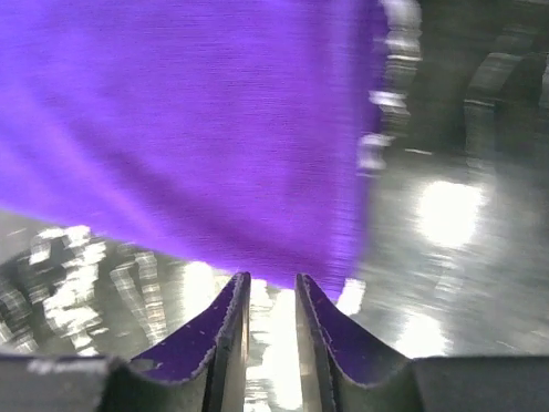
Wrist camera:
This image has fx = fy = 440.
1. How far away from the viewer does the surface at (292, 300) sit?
around 9.2 in
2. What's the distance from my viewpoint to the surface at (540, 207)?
around 6.4 in
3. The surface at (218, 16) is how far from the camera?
around 7.0 in
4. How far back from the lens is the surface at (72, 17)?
around 8.1 in
